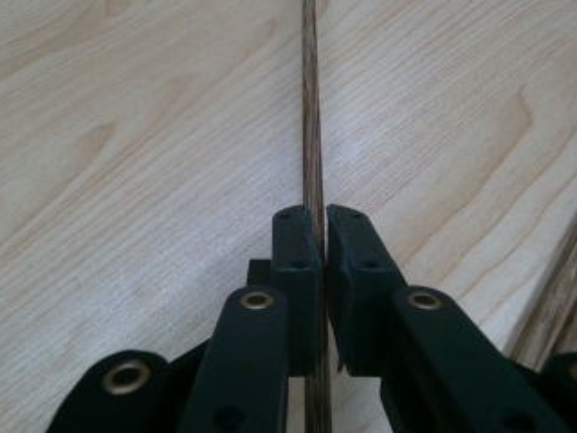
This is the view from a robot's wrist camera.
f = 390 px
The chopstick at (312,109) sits 15 cm from the camera.
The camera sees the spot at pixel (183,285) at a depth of 13 cm.
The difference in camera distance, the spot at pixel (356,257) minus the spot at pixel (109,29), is -9 cm.
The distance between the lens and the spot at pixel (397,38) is 17 cm.
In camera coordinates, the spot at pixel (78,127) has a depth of 15 cm.
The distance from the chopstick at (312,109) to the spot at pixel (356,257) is 9 cm.
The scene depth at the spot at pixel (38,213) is 13 cm.
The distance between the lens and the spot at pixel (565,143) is 15 cm.
